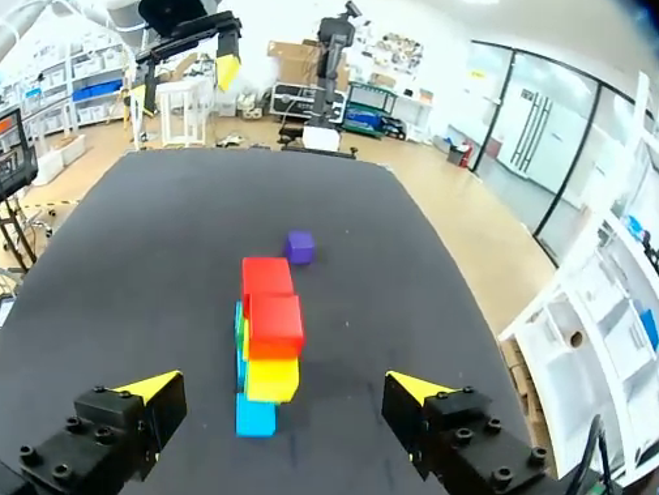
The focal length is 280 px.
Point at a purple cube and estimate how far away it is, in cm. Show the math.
Position in the image: (298, 246)
Edge pixels: (300, 230), (300, 264)
Apparent size = 264 - 230 = 34 px
Real size ~ 4.4 cm
Distance from the camera = focal length * real size / apparent size = 280 * 4.4 / 34 = 36.2 cm
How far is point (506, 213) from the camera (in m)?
2.66
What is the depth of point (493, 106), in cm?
273.4
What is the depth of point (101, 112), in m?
2.87
